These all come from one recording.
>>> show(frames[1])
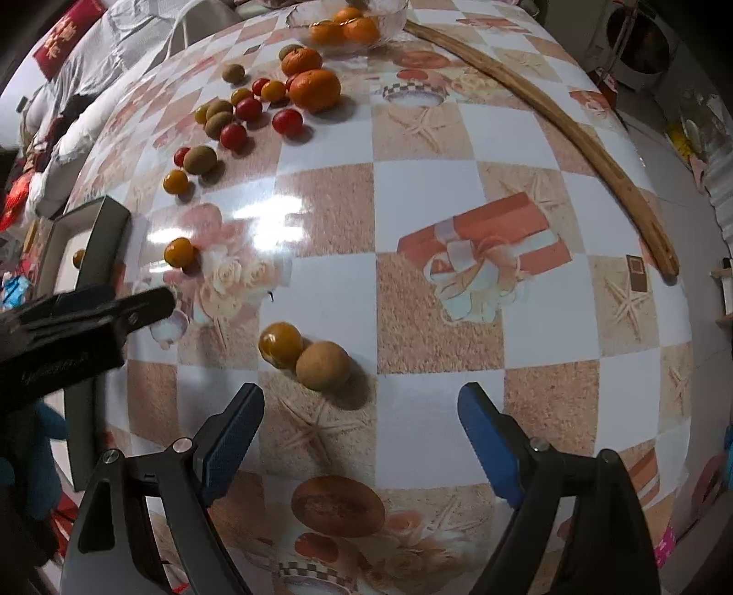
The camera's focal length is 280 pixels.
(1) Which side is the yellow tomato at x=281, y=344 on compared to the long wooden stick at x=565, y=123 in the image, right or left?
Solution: Left.
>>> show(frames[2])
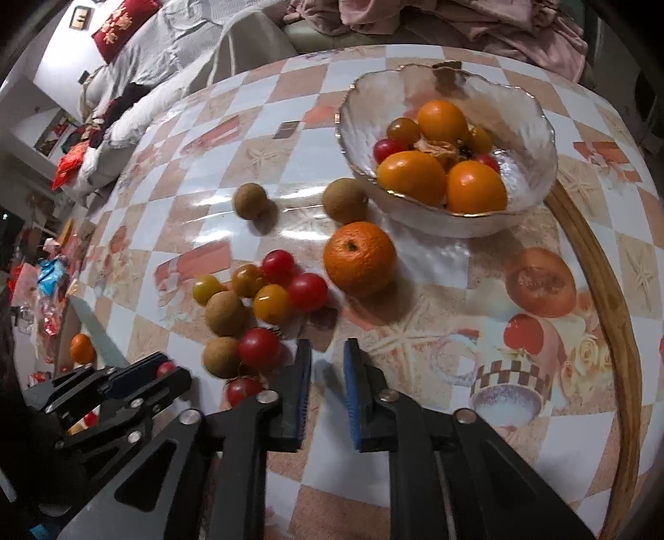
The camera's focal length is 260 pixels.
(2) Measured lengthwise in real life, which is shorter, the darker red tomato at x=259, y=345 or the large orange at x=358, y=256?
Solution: The darker red tomato.
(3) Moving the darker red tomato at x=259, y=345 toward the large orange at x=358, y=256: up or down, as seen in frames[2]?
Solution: Up.
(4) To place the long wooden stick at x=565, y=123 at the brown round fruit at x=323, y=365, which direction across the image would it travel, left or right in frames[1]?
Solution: Left.
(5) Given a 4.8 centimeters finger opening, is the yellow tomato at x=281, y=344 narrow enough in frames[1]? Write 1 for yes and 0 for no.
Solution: 1
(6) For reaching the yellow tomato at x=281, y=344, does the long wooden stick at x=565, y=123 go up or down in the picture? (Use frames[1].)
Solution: Down.
